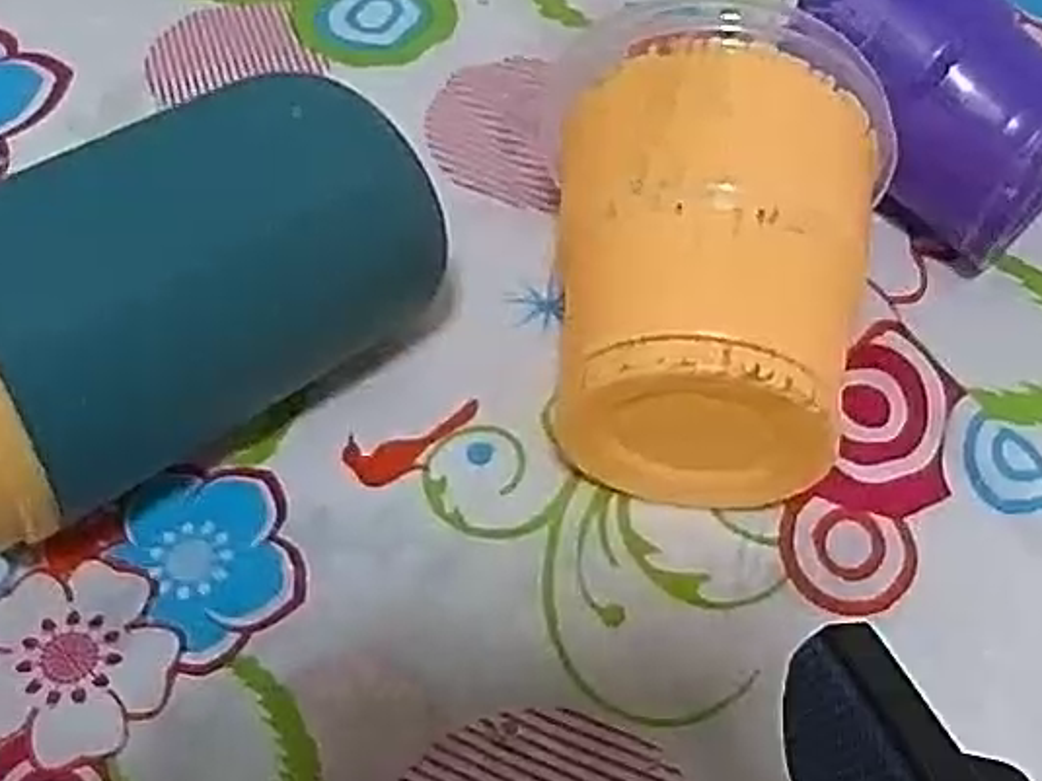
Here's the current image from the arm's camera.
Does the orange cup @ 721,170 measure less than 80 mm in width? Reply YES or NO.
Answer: YES
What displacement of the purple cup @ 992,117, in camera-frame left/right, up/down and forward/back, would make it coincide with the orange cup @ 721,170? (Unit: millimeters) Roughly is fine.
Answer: 79 mm left, 19 mm down, 38 mm back
